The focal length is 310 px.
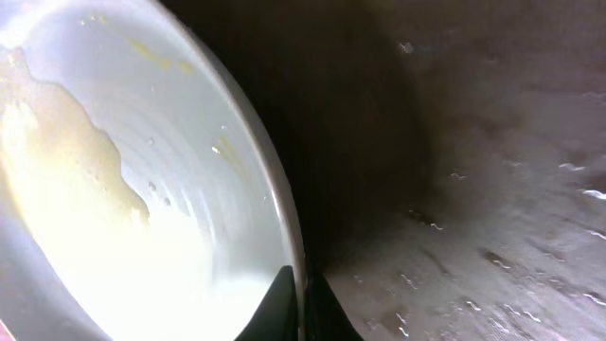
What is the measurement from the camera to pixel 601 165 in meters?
0.065

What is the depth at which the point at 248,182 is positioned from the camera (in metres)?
0.099

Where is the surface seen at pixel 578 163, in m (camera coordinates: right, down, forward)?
(0.061, -0.001, 0.067)

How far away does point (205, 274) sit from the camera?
116 mm

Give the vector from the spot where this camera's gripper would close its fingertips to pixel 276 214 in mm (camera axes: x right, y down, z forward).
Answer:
(-7, -21, 0)

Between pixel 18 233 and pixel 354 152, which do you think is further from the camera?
pixel 18 233

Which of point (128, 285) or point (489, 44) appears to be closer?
point (489, 44)

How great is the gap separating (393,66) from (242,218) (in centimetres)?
6.6

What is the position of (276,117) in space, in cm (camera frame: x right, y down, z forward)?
(-0.7, -1.5, 9.3)

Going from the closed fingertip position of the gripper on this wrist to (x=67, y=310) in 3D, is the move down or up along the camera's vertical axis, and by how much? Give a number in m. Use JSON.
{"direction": "down", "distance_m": 0.038}

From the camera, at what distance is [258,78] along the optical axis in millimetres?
91

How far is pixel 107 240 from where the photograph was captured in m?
0.138

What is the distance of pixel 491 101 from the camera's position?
0.231 feet

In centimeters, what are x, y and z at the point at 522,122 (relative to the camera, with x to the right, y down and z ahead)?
(5.0, -1.1, 6.9)

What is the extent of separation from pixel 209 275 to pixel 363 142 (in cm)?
7.6

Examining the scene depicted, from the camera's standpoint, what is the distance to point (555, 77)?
0.065 meters

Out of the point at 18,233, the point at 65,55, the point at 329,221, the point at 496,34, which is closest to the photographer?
the point at 496,34

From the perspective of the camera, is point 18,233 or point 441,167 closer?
point 441,167

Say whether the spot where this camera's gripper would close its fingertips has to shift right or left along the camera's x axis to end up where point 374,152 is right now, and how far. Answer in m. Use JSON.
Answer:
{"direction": "right", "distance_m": 0.020}

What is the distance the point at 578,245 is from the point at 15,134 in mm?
220

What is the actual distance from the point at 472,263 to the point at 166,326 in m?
0.126

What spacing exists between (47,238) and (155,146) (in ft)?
0.333

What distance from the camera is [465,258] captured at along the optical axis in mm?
81

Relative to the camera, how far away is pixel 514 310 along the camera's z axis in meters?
0.079

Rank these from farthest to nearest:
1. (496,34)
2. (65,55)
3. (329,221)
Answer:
1. (65,55)
2. (329,221)
3. (496,34)

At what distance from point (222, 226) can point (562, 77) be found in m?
0.102

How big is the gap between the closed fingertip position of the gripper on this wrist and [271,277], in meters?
0.012
